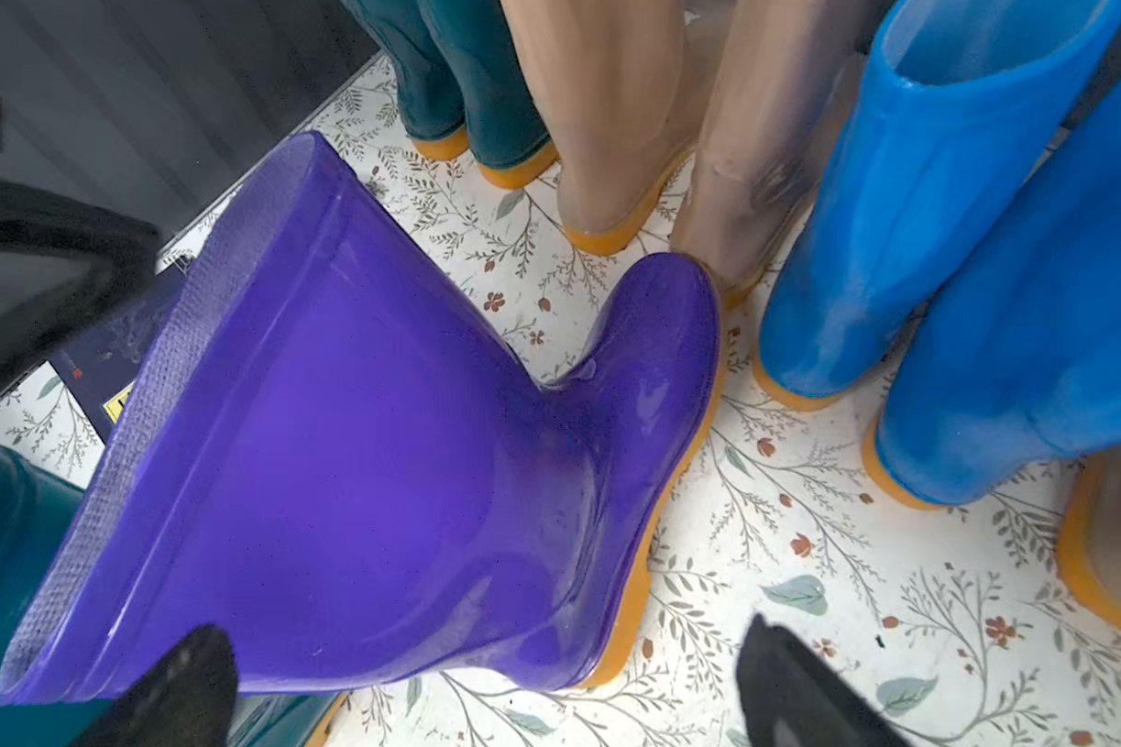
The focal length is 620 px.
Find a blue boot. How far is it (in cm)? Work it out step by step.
Location: (995, 35)
Opposite edges: (891, 14), (1061, 120)
Span in pixels = √((1061 - 891)² + (120 - 14)²) = 200 px
Real span ≈ 5.9 cm
Distance = focal length × real span / span in pixels = 620 × 5.9 / 200 = 18.3 cm
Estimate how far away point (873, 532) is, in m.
0.352
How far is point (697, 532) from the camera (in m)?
0.371
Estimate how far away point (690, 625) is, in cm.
34.9
